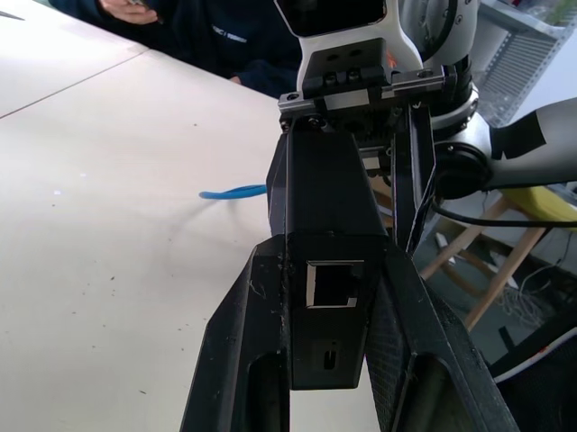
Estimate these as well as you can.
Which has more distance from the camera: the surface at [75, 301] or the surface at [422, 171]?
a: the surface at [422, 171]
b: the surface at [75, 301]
b
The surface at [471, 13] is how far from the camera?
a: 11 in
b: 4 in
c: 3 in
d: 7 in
d
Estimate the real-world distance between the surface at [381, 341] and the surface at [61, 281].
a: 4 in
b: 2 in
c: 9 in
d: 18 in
c
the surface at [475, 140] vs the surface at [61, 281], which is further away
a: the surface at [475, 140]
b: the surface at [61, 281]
a
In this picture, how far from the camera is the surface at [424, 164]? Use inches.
5 in.
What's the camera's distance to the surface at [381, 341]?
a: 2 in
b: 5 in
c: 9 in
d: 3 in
d
